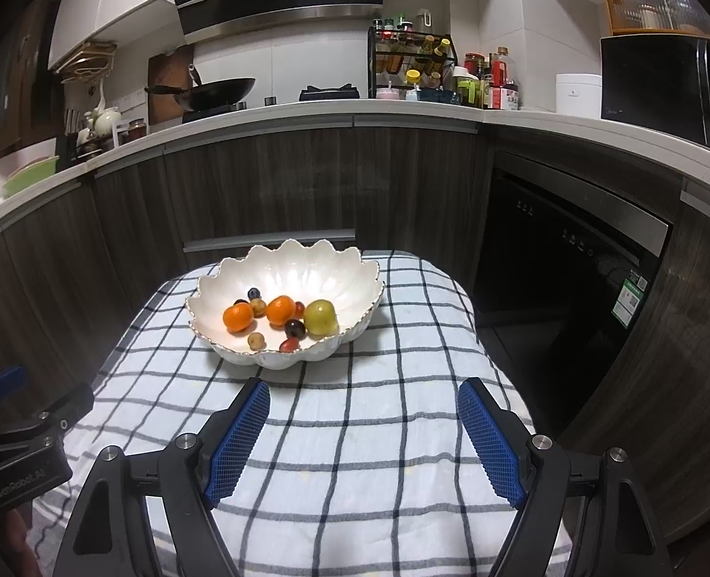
I'd like to know how much farther point (349, 77) is than point (417, 89) from where the camera is.
Answer:
0.190 m
Estimate how far from the lens point (425, 236) is.
Answer:
0.902 m
From this vantage point, how far off is point (341, 386)?
Answer:
0.333 m
Point (546, 292) or point (249, 474): which one is nearer the camera?
Answer:
point (249, 474)
What's the range from the camera to point (165, 377)?
Answer:
0.334 m
